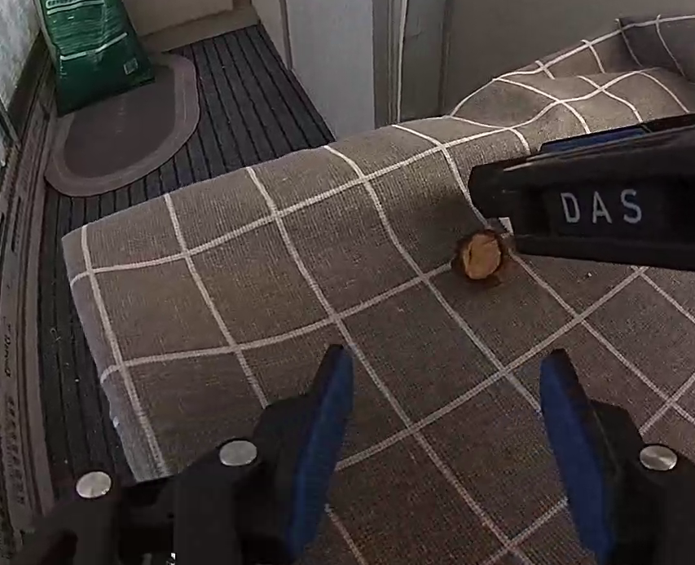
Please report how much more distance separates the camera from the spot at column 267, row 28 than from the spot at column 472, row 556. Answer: 0.950 meters
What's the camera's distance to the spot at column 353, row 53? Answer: 0.577 meters
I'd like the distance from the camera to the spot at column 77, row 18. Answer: 0.948 meters
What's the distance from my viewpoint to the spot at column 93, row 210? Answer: 0.853 meters
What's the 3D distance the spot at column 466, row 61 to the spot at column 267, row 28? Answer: 0.759 meters
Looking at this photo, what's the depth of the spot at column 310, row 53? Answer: 0.790 meters
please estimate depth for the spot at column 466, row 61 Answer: 0.467 meters
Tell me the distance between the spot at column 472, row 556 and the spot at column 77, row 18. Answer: 1.280 meters
